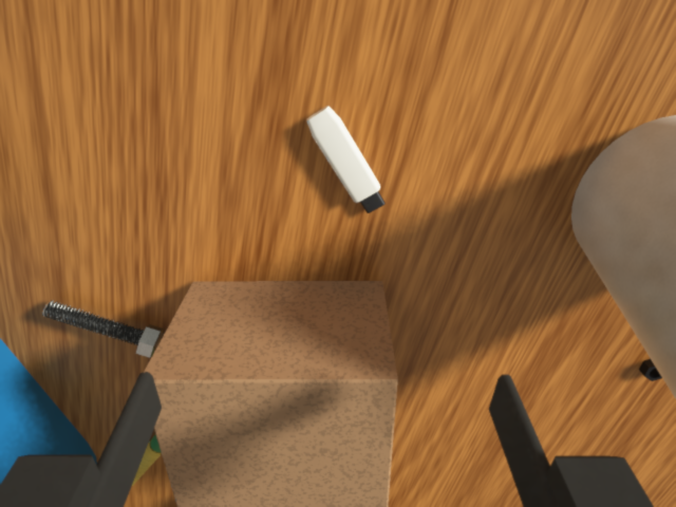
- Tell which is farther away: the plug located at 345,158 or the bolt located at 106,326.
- the bolt
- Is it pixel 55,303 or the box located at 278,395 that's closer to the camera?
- the box located at 278,395
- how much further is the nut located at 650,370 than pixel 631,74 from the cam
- approximately 0.058 m
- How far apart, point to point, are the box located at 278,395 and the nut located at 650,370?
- approximately 0.181 m
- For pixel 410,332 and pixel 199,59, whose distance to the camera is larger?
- pixel 410,332
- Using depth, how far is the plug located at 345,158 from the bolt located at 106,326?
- approximately 0.130 m
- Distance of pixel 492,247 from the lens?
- approximately 0.186 m
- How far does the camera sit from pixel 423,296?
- approximately 0.198 m
